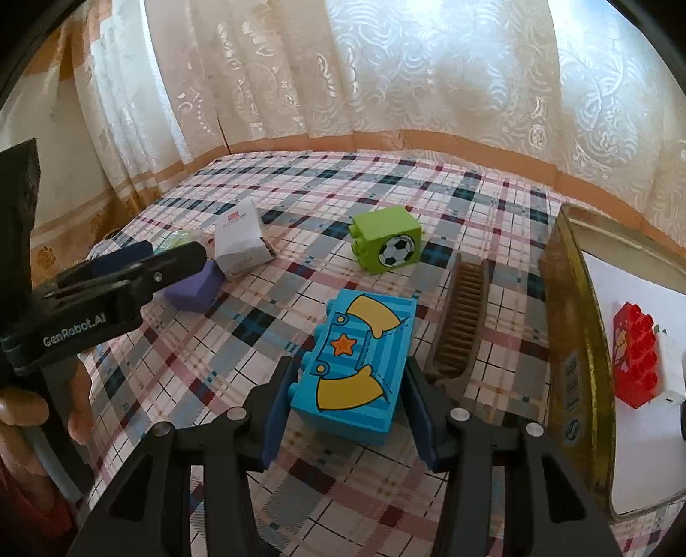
<question>Let me know the depth of the green football brick @ x=386, y=244. (in millimetres) No need to be exact.</question>
<answer>About 164 millimeters.</answer>
<question>How far is the blue toy brick @ x=365, y=326 from where the picture was taken? (in millimetres) No need to be exact.</question>
<answer>About 113 millimeters.</answer>
<question>Identify the one closer to the camera: pixel x=467, y=285 or pixel x=436, y=104.</question>
<answer>Pixel x=467, y=285.</answer>
<question>Depth to pixel x=339, y=205, please. (in millimetres) No need to be exact.</question>
<answer>About 249 millimeters.</answer>
<question>is the brown brush @ x=461, y=326 closer than 270 millimeters to the camera
True or false?</question>
<answer>True.</answer>
<question>Quick one: depth of pixel x=317, y=404? (in millimetres) No need to be exact.</question>
<answer>About 91 millimeters.</answer>
<question>depth from camera for pixel x=506, y=372
(in millimetres) No need to be exact.</question>
<answer>About 120 millimeters.</answer>
<question>i need the depth for pixel x=247, y=145
(in millimetres) No need to be exact.</question>
<answer>About 444 millimeters.</answer>
